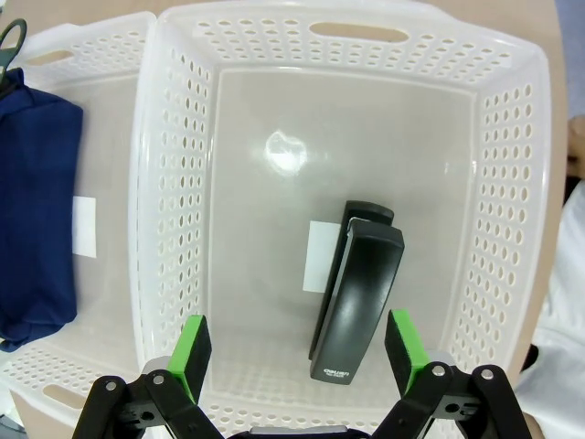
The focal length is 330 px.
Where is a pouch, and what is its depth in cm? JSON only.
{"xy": [32, 229], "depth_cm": 20.9}
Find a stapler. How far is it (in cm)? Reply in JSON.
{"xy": [358, 292], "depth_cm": 17.5}
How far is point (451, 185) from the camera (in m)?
0.209
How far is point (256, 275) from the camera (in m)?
0.234
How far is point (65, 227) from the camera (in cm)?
23.2
